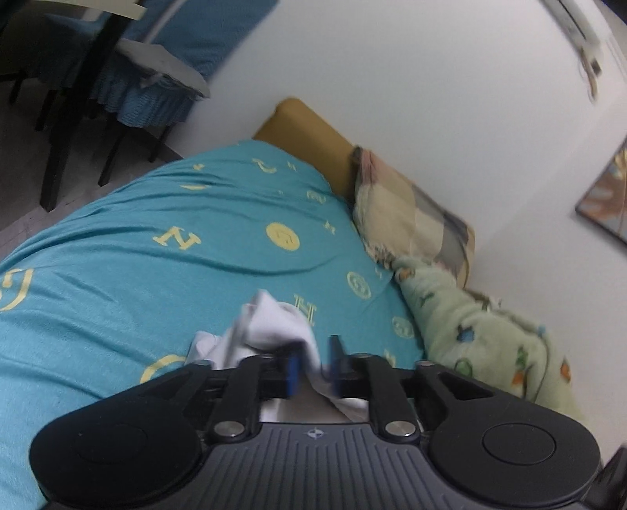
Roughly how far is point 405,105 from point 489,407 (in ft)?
4.015

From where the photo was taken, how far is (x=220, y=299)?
0.291 metres

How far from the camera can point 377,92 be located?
3.240 ft

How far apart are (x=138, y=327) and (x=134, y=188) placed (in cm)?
24.2

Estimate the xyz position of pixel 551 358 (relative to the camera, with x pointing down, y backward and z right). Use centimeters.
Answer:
(19.0, -46.8, 52.1)

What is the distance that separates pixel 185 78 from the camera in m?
0.734

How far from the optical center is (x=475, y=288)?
120.3 cm

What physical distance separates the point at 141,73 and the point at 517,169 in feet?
5.062

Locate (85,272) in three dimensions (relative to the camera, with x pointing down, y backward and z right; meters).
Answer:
(0.000, -0.192, -0.198)

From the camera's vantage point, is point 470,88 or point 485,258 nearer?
point 470,88

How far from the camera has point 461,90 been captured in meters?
0.942

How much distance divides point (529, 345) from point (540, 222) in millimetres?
872

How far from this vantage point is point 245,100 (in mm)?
1025

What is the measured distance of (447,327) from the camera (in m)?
0.612

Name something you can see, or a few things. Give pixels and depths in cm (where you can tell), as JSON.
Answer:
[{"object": "white wall", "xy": [392, 79], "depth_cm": 95.3}, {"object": "checked pillow", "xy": [412, 220], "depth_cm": 97.4}, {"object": "white garment", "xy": [274, 326]}, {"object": "bed", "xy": [118, 275], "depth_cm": 21.8}]

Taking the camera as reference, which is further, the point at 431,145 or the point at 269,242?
the point at 431,145

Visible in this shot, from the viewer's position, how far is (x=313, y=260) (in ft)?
1.731
